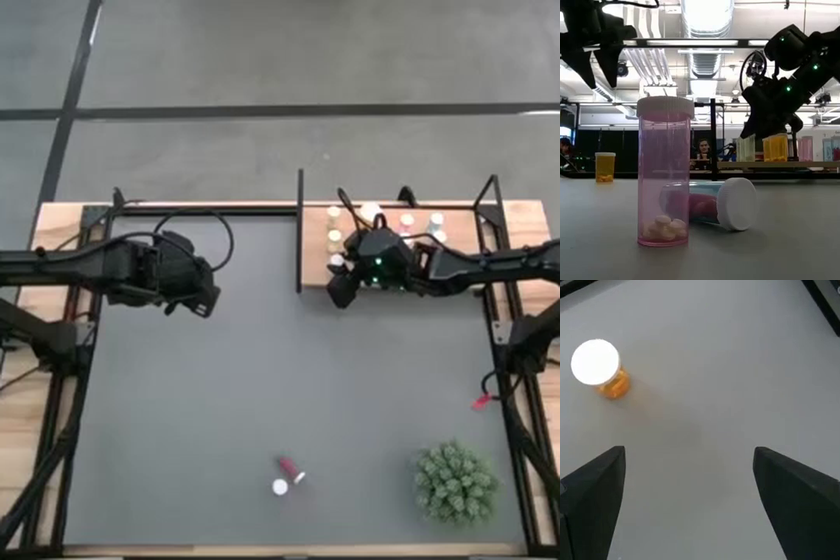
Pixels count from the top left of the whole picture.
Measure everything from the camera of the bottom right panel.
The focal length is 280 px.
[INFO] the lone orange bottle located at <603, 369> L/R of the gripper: Left
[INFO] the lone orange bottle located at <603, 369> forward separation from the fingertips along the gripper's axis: 0.149 m
